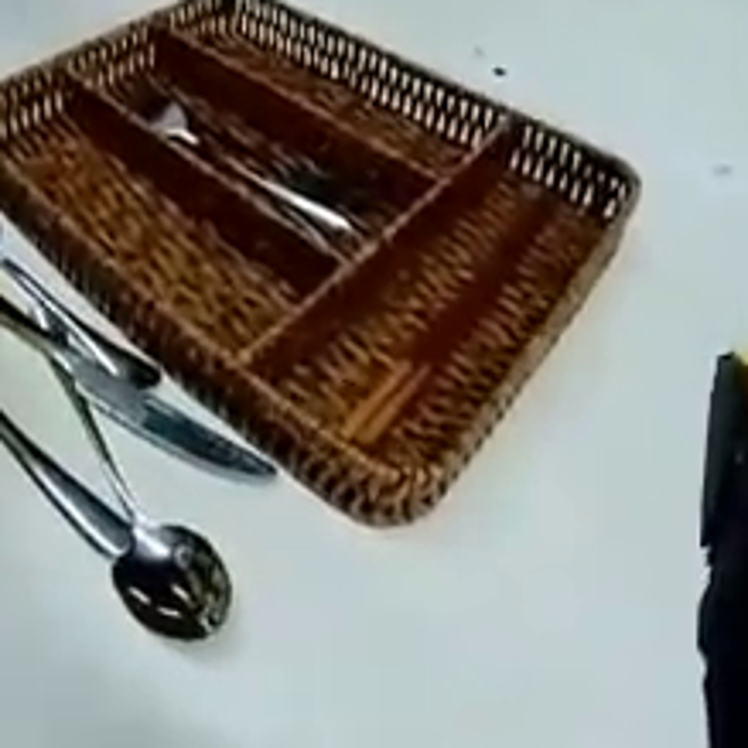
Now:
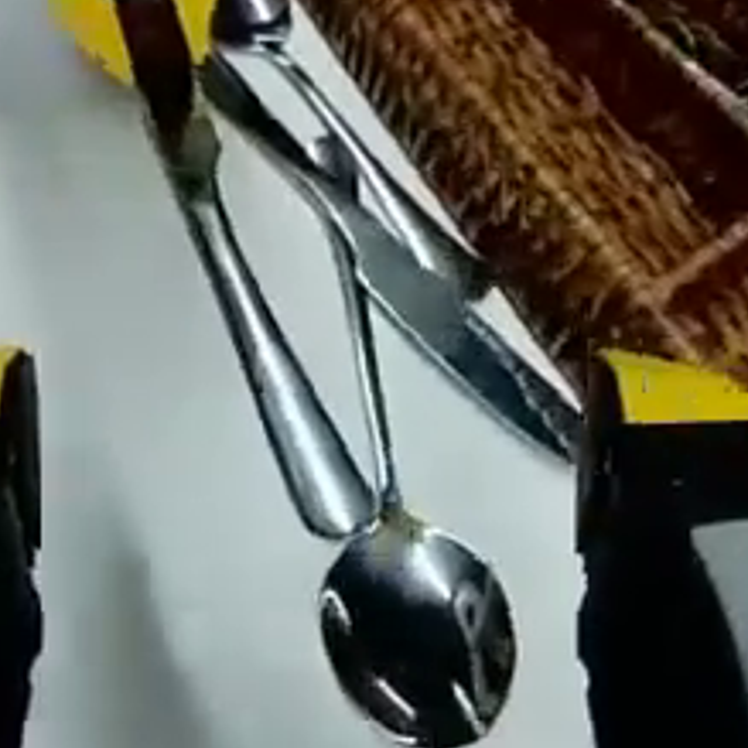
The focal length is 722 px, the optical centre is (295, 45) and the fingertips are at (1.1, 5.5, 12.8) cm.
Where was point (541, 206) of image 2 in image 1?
[168, 326]
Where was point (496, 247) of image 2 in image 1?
[156, 352]
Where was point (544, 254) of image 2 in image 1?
[179, 351]
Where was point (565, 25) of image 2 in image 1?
[186, 188]
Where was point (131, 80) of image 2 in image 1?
out of view
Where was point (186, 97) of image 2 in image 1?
out of view
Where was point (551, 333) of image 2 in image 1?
[202, 396]
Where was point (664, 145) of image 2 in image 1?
[265, 257]
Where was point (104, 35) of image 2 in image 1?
out of view
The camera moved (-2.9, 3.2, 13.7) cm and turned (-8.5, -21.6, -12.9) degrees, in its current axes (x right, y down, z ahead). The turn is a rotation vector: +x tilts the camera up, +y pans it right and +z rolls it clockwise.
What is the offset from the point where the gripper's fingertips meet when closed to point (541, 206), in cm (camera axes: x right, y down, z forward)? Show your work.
In image 1: (168, 326)
Lens distortion: too large to triangulate
Estimated depth ~ 18.8 cm
Right of the camera ~ 6.8 cm
Down from the camera ~ 4.5 cm
From the fingertips = (right, down, depth) - fingertips = (6.8, 4.5, 18.8) - (1.1, 5.5, 12.8) = (5.7, -1.0, 6.0) cm
Would the fingertips close on that exact spot? no
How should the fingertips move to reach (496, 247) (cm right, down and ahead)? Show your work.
In image 1: (156, 352)
Lens distortion: too large to triangulate
Estimated depth ~ 21.3 cm
Right of the camera ~ 6.3 cm
Down from the camera ~ 6.3 cm
From the fingertips = (right, down, depth) - fingertips = (6.3, 6.3, 21.3) - (1.1, 5.5, 12.8) = (5.2, 0.8, 8.5) cm
Would the fingertips close on that exact spot? no
